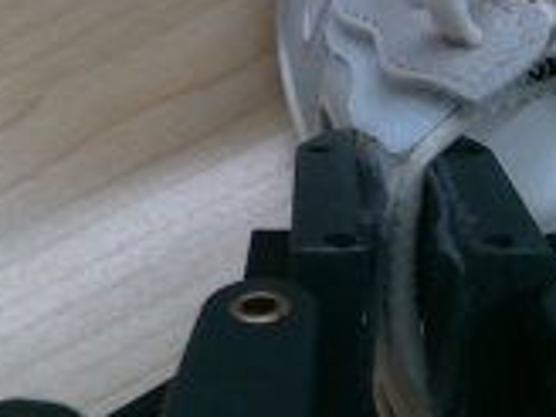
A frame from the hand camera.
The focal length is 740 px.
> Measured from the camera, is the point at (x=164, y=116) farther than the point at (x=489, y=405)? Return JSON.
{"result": true}
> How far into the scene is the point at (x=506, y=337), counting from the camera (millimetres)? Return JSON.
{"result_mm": 78}
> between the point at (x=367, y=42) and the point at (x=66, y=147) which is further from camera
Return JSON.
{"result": "point at (x=66, y=147)"}
